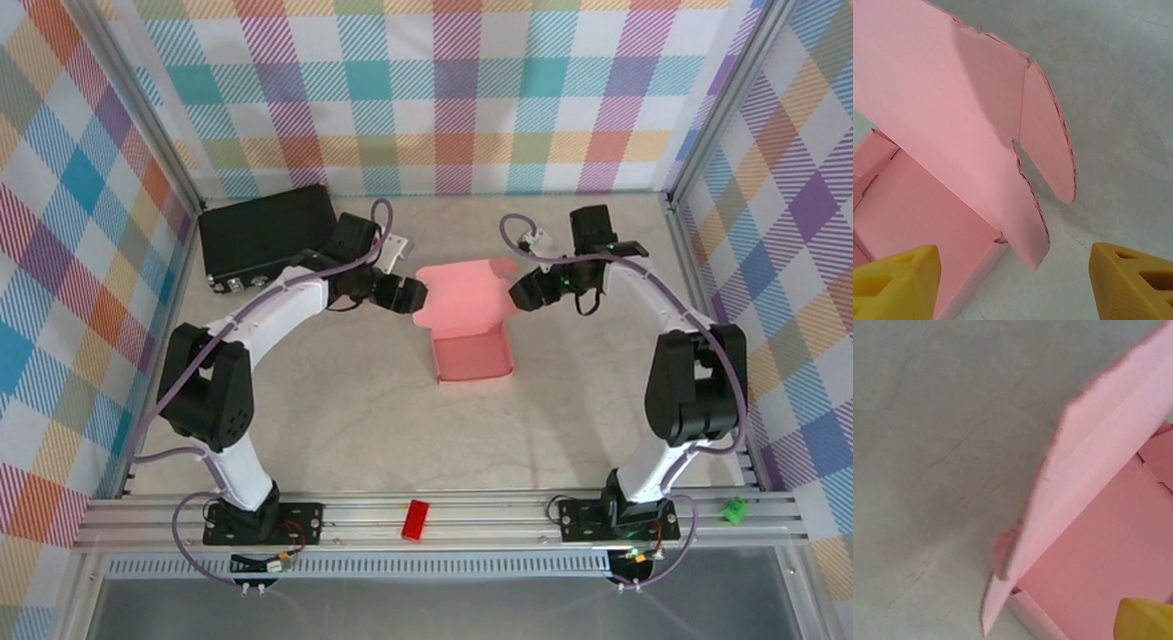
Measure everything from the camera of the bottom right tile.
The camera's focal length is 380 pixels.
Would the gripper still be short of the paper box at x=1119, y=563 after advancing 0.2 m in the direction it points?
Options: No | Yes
No
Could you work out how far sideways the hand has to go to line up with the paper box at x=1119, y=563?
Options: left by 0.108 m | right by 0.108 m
right by 0.108 m
